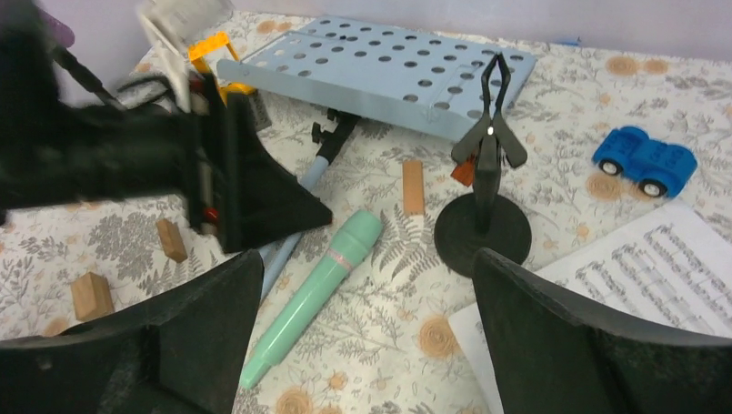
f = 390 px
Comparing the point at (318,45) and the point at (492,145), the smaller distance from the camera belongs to the point at (492,145).
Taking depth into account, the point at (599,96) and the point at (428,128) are 27 centimetres apart.
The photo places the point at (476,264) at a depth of 14 centimetres.
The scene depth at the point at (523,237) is 44 centimetres.
